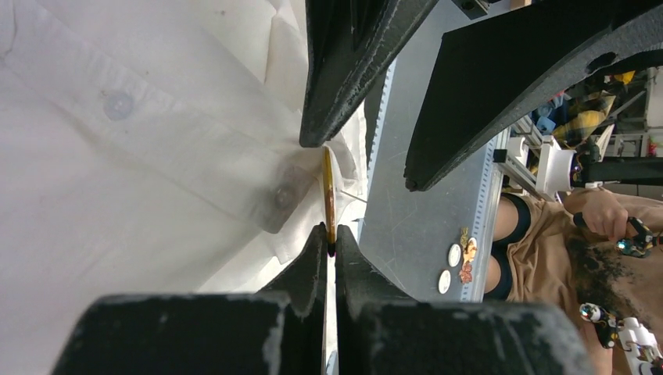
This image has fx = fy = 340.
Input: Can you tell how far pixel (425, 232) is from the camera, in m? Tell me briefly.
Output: 0.533 metres, roughly.
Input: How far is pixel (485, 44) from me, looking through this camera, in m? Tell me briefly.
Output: It's roughly 0.136 metres from the lens.
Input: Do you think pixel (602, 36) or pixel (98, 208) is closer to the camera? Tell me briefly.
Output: The nearer one is pixel (602, 36).
